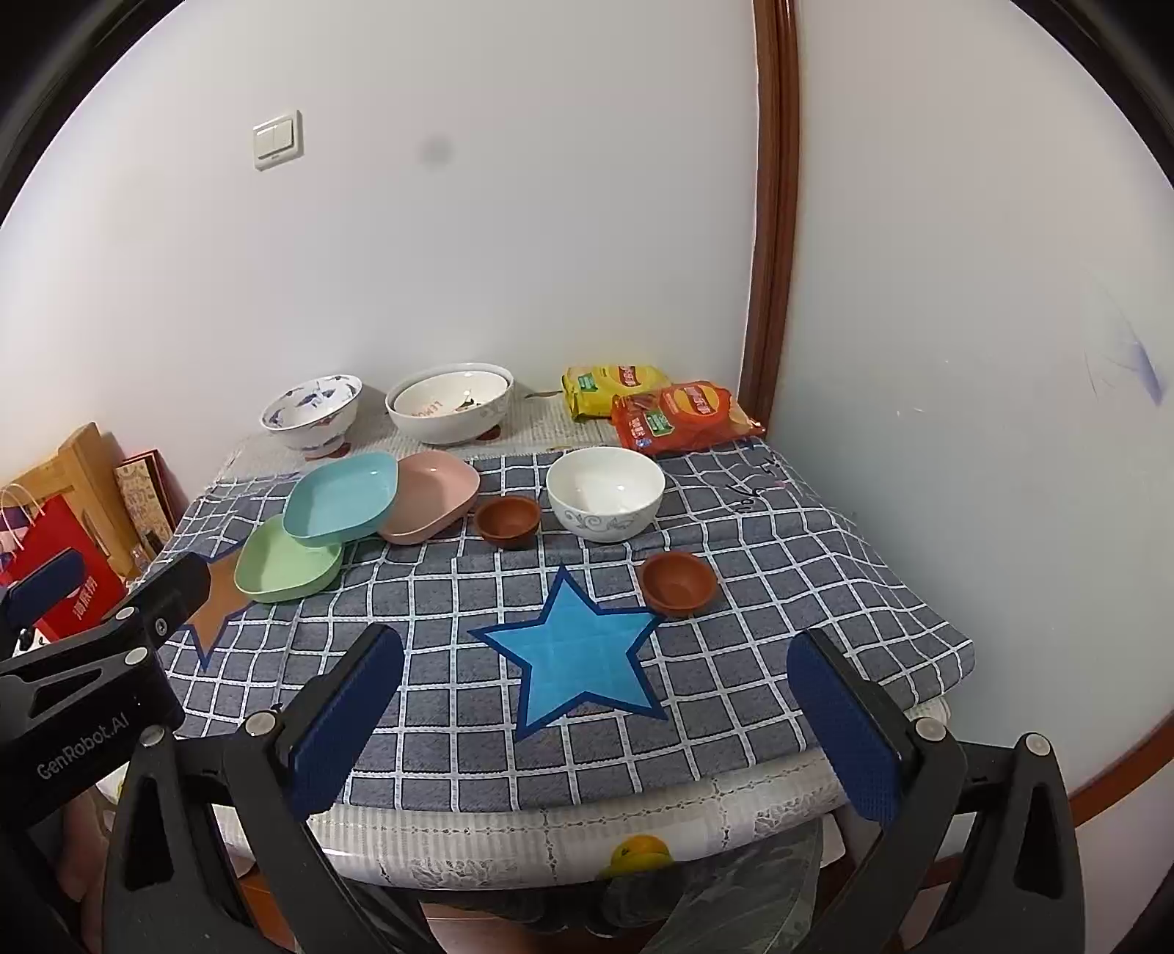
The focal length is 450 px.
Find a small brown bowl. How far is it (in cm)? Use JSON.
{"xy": [679, 584], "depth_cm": 41.5}
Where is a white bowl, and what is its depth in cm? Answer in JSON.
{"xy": [605, 494], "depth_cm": 50.8}
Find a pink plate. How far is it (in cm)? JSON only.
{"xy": [438, 485], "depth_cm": 54.4}
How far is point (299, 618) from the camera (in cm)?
37.2
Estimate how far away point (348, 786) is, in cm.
25.3
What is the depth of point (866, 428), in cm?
56.3
